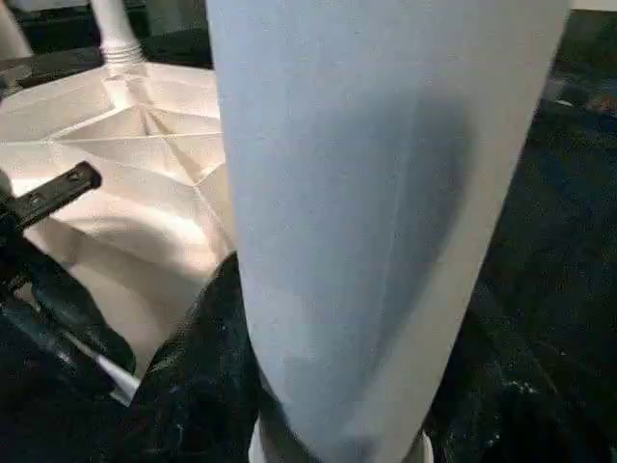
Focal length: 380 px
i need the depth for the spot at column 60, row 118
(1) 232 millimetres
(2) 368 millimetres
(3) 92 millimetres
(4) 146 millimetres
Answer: 2
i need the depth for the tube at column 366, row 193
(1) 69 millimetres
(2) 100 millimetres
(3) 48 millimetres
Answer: 3
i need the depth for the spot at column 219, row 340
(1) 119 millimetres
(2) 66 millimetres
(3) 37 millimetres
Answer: 2
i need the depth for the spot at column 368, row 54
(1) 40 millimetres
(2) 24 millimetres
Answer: 1
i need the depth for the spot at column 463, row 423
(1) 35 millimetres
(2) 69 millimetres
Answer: 2
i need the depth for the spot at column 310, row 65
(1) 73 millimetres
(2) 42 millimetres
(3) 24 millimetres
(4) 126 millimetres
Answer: 2
